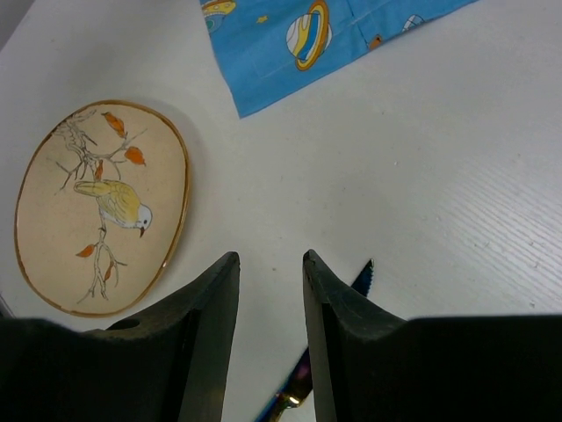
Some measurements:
[request] what is distance of the spot at (393, 42) to the camera
Tell me briefly.
[reply] The spot at (393, 42) is at a depth of 270 mm.
[request] distance camera the spot at (81, 160)
Use a full sentence.
[reply] The estimated depth of the spot at (81, 160) from the camera is 346 mm.
[request] Quick one: depth of the spot at (502, 167)? Use a full sentence.
[reply] The picture puts the spot at (502, 167) at a depth of 230 mm.
[request] How far is the spot at (270, 387) from where the picture was taken? Use a full sentence.
[reply] The camera is separated from the spot at (270, 387) by 256 mm.
[request] Compared with the spot at (122, 95), is the spot at (411, 142) closer to the camera?
[reply] Yep.
[request] distance between the spot at (122, 95) and the spot at (172, 14)? Use a full sentence.
[reply] The spot at (122, 95) and the spot at (172, 14) sit about 97 mm from each other.
